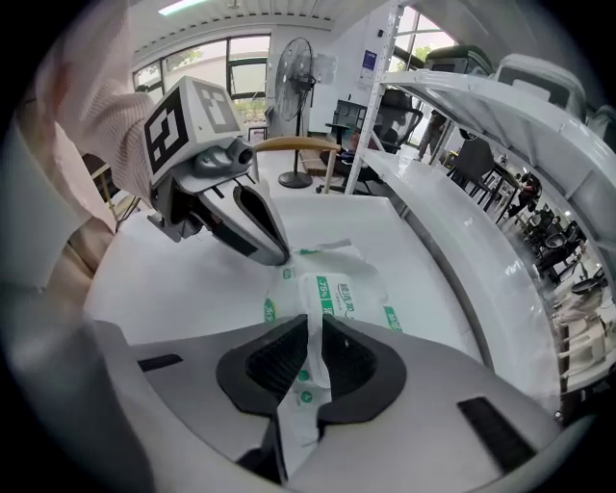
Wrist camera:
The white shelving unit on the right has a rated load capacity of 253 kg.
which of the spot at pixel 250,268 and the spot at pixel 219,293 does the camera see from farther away The spot at pixel 250,268.
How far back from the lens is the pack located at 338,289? ~13.7 cm.
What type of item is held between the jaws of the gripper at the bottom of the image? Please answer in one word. Packet
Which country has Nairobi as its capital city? Nairobi is the capital city of Kenya.
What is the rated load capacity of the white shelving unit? The rated load capacity of the white shelving unit is 253 kg.
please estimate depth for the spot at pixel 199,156 ~9.1 cm.
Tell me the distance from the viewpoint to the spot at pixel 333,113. ~250.8 cm.
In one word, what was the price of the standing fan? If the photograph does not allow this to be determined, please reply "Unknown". Unknown
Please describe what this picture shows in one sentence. The picture shows two gripper devices at work over a white table, with a white and green plastic packet between them, in a bright room containing a standing fan, white shelves and people in the background.
